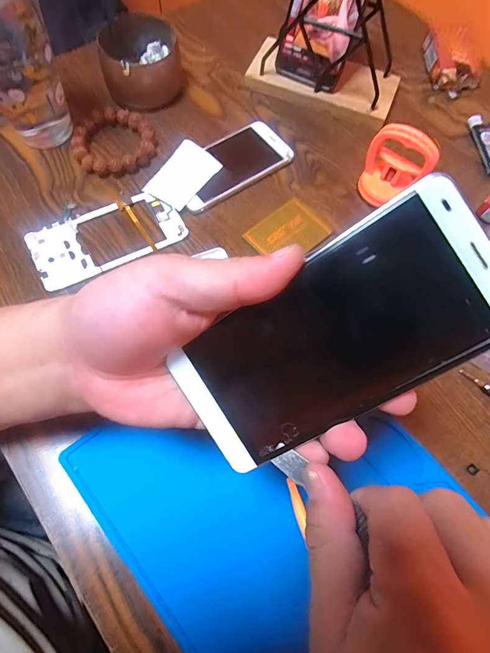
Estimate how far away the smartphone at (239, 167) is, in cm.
39.0
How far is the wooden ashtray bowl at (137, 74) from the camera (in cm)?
41.1
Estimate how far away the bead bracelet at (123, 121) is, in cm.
39.0
